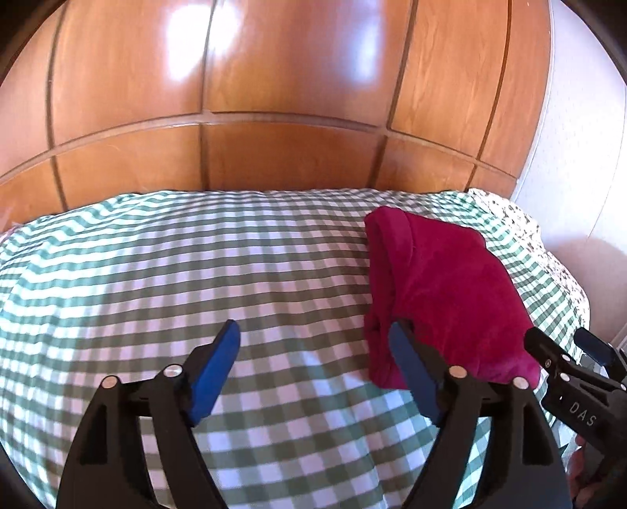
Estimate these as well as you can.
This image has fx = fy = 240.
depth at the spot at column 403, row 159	0.527 m
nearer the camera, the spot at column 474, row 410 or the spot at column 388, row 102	the spot at column 474, row 410
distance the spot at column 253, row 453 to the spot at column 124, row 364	0.130 m
